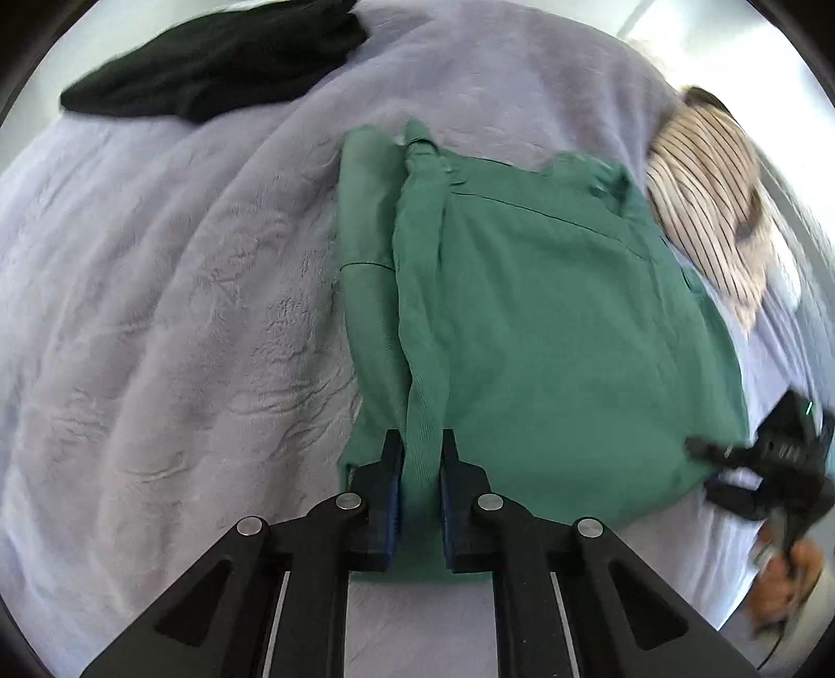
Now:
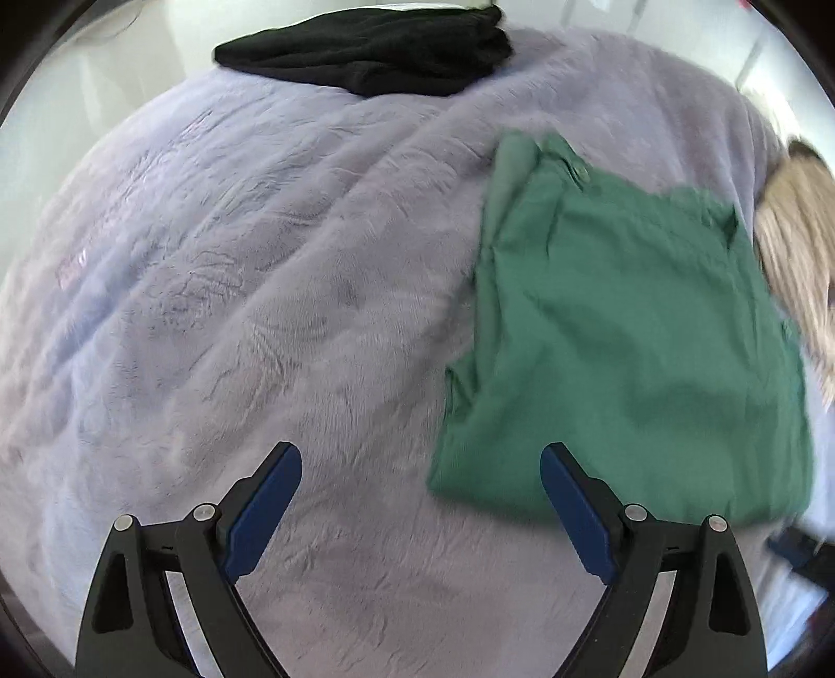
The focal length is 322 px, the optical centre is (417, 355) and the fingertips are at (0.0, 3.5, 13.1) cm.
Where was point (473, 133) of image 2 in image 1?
[306, 155]
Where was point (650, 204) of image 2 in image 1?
[529, 184]
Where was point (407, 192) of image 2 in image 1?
[229, 267]
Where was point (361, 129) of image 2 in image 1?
[189, 174]
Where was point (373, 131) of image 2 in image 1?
[201, 174]
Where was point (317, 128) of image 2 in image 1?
[142, 186]
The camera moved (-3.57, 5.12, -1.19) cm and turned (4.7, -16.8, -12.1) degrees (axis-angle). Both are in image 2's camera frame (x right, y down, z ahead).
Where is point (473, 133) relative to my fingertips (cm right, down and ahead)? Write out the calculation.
Match in image 1: (306, 155)
Lens distortion: too large to triangulate
Estimated depth ≈ 21.2 cm
Right of the camera ≈ 4.5 cm
Down from the camera ≈ -18.0 cm
From the fingertips = (right, down, depth) - fingertips = (4.5, -18.0, 21.2) - (0.0, 3.5, 13.1) = (4.5, -21.5, 8.1) cm
If I closed now, would that point be between the fingertips? no
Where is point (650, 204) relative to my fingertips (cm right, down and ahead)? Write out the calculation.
Match in image 1: (529, 184)
Lens distortion: too large to triangulate
Estimated depth ≈ 19.6 cm
Right of the camera ≈ 19.7 cm
Down from the camera ≈ -12.8 cm
From the fingertips = (right, down, depth) - fingertips = (19.7, -12.8, 19.6) - (0.0, 3.5, 13.1) = (19.7, -16.3, 6.5) cm
If I closed now, would that point be between the fingertips? no
